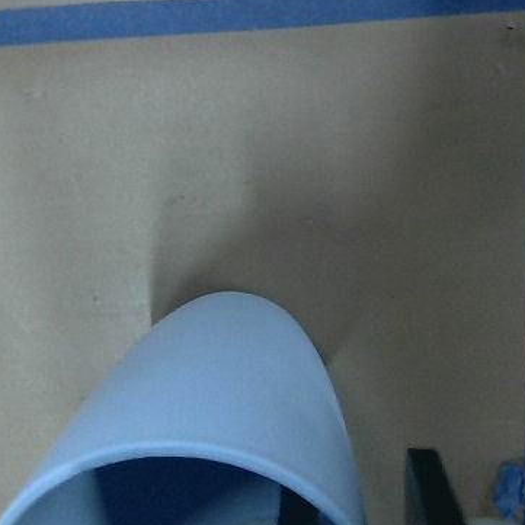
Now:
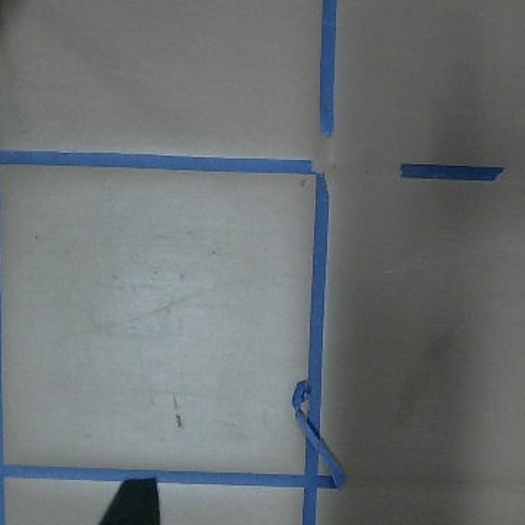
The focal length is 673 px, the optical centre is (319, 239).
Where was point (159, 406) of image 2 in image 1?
out of view
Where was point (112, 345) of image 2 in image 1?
hidden
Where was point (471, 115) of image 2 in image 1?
out of view
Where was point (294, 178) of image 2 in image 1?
[489, 23]
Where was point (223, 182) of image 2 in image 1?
[316, 52]
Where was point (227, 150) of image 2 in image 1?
out of view
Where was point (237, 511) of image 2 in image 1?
out of view
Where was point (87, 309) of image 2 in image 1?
[50, 362]
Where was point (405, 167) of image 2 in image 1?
out of view
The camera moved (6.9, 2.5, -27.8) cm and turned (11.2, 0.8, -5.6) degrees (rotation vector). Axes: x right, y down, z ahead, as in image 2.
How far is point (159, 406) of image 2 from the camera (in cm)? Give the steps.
Match in image 1: out of view, so can't triangulate
Depth ≈ 50.6 cm
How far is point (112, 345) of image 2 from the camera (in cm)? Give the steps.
Match in image 1: hidden, so can't triangulate
Depth ≈ 50.0 cm
